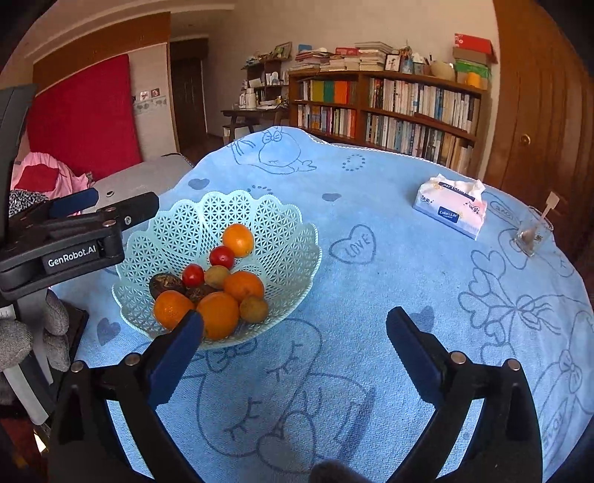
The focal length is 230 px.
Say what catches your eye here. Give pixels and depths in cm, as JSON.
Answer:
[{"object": "fruits", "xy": [219, 282], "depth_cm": 21.8}, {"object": "basket", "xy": [282, 238], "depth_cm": 26.9}, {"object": "cloth", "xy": [390, 282], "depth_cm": 24.2}]

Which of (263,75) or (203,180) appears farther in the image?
(263,75)

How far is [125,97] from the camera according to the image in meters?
1.948

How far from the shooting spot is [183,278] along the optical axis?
0.219m

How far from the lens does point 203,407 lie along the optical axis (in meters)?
0.135

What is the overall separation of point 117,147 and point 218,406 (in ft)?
11.288

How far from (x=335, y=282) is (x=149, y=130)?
373.9 centimetres

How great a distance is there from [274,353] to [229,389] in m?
0.051

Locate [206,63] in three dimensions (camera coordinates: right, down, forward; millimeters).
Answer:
(-2021, -4120, 3684)

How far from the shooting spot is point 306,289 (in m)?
0.174

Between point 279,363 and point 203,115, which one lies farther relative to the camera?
point 203,115

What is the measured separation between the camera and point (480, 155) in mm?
868

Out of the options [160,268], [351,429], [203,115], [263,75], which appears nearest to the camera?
[351,429]

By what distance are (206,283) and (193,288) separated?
0.015 m

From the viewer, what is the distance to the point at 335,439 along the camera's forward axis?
4.73 inches

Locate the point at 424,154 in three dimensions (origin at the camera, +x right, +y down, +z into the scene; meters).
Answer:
(0.769, -0.536, 1.128)

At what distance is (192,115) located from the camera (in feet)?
14.852

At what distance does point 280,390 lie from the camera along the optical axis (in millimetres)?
153
